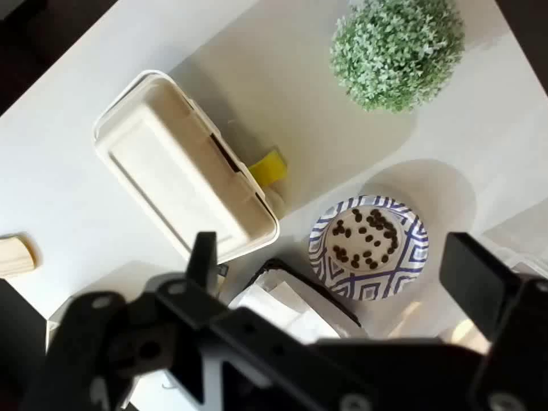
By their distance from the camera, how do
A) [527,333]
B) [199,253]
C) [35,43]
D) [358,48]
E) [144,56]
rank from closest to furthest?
[527,333] < [199,253] < [358,48] < [144,56] < [35,43]

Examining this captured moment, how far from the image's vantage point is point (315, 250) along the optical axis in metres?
0.569

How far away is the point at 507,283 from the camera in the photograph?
12.9 cm

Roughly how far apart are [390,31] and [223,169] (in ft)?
0.737

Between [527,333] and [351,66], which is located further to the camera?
[351,66]

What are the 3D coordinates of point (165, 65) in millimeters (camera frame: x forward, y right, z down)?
(520, -137, -176)

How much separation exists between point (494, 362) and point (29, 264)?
696 mm

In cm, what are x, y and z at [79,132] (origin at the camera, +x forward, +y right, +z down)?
(55.6, -26.6, -10.0)

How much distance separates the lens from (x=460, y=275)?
0.497ft

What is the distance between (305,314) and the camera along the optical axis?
516mm

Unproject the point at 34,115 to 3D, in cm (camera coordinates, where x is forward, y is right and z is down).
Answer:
(55.2, -32.6, -12.3)

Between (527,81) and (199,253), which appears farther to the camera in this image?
(527,81)

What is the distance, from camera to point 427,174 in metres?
0.548

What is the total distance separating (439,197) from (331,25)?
25.6 cm

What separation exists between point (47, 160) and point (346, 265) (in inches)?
17.60

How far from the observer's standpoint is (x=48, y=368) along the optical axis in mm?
84

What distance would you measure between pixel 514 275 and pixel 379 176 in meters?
0.429

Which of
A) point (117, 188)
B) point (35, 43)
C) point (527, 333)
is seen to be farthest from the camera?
point (35, 43)

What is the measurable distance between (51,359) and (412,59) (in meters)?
0.440

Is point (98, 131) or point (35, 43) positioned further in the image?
point (35, 43)

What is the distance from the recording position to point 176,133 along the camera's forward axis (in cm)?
44.4

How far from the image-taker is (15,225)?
2.021ft

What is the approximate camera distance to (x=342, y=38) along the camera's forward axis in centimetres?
46.8
